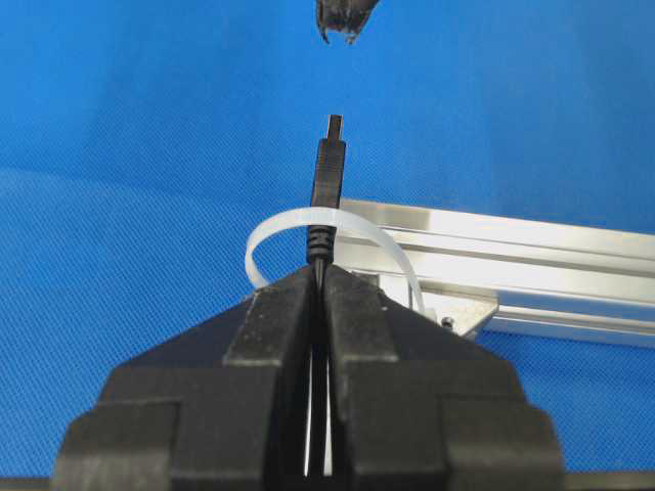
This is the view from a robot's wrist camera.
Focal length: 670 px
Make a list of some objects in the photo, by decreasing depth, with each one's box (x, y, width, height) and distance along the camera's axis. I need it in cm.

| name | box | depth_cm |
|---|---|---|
| silver aluminum rail | [336, 199, 319, 148] | 21.2 |
| silver metal bracket | [367, 274, 131, 65] | 20.8 |
| white zip tie | [245, 207, 181, 108] | 14.8 |

